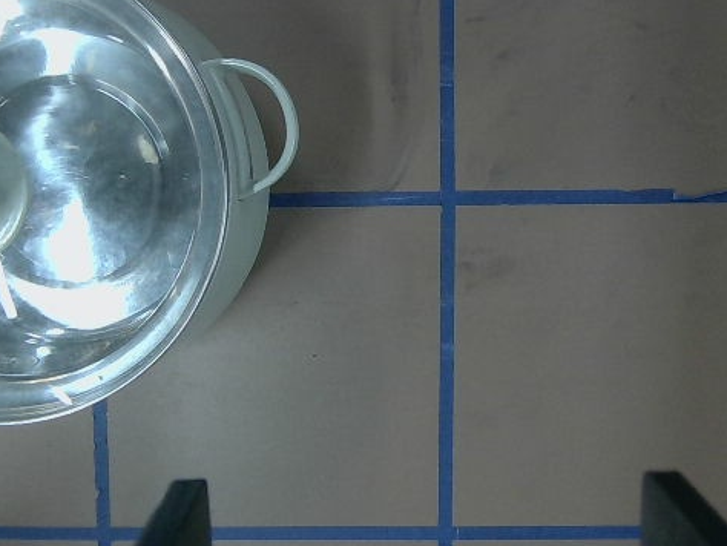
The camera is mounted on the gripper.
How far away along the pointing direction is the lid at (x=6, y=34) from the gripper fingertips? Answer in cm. 26.3 cm
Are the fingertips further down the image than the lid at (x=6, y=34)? yes
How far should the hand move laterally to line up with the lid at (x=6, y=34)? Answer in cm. left by 22.0 cm
